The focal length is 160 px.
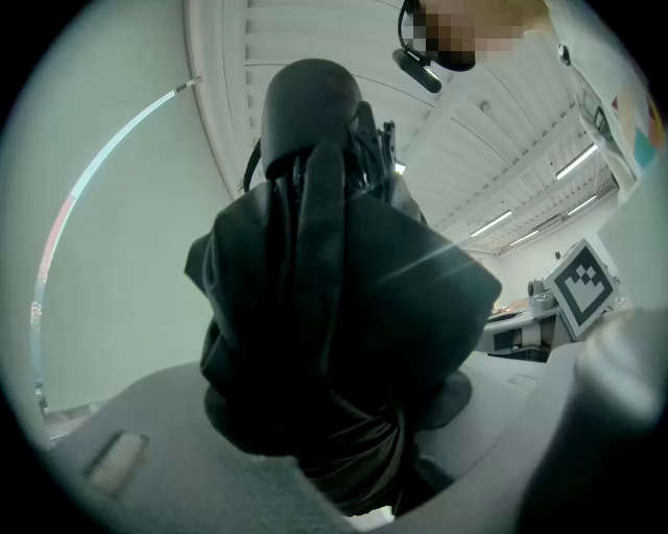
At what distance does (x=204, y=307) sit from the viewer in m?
1.26

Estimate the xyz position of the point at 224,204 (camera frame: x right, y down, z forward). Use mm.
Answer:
(-1316, -713, 1600)

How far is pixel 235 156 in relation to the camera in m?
1.31

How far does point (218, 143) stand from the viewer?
104.5 centimetres

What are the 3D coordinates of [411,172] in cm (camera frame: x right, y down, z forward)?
(109.7, -131.3, 193.5)

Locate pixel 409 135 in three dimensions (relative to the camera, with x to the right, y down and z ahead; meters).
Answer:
(0.851, -1.476, 1.395)

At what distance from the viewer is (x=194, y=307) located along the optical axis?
109.9 centimetres

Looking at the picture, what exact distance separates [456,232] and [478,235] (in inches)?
34.03

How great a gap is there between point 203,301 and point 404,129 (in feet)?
9.06

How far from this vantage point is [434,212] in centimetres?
282.8

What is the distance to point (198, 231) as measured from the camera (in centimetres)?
115.5

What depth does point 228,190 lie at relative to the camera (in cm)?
159.7

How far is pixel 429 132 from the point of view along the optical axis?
1320 millimetres

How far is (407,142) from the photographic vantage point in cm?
149.3
